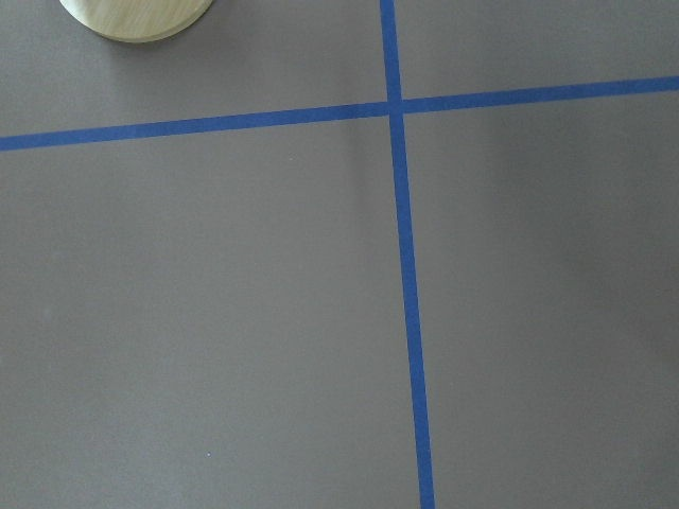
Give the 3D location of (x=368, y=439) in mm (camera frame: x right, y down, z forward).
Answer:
(20, 128, 348)

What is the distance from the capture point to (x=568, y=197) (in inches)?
13.33

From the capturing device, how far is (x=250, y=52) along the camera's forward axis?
1.128ft

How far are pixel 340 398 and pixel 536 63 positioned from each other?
0.268 meters

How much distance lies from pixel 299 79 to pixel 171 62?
9.1cm

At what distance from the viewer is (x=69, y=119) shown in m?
0.350

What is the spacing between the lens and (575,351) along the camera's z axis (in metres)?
0.341

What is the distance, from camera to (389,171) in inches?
13.49

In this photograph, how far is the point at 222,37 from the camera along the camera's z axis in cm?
34.4

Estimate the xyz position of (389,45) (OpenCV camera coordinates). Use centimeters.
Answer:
(3.4, -14.6, 34.0)

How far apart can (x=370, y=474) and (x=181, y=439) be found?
0.448 feet

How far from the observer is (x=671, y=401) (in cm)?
33.9

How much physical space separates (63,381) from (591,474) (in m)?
0.380

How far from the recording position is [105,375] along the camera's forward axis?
354mm

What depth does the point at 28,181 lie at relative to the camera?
1.155ft

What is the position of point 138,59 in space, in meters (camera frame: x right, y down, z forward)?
(-0.142, -0.139, 0.347)

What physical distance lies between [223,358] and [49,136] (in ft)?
0.661

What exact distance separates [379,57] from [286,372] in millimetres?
229
